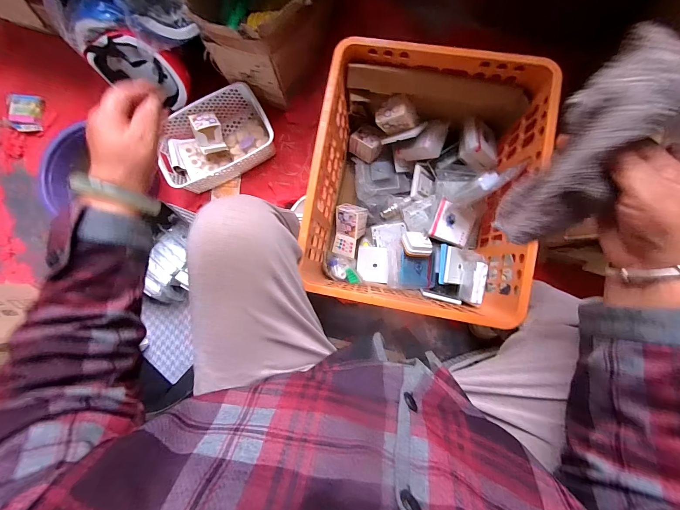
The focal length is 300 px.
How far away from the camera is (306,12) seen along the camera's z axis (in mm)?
598

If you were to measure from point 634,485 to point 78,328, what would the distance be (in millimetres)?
474

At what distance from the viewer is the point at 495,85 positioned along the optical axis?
602 mm

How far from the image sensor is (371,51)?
1.840 feet

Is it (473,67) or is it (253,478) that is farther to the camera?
(473,67)

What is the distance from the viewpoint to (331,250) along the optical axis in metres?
0.761

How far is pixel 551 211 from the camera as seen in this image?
0.279 m

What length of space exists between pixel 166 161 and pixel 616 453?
0.974 meters

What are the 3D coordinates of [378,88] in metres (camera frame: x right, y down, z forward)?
(0.080, -0.343, 0.617)

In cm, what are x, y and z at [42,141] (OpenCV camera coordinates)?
(-91.4, -34.9, 91.9)

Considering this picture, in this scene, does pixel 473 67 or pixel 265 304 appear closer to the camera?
pixel 265 304

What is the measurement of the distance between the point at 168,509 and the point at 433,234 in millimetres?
655

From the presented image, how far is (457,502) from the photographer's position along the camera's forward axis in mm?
180

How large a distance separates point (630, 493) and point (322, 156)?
1.798 feet

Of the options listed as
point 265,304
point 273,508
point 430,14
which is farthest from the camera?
point 430,14

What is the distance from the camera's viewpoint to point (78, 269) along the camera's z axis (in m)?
0.273

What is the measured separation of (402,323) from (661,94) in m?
0.638

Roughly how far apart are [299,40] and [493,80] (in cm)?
41.6

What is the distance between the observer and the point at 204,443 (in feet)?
0.707

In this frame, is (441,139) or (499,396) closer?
(499,396)

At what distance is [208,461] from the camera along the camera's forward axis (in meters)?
0.204

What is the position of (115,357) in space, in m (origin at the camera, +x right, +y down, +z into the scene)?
(-0.219, 0.100, 0.292)

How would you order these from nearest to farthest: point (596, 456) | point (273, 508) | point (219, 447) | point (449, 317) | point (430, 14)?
point (273, 508) → point (219, 447) → point (596, 456) → point (449, 317) → point (430, 14)
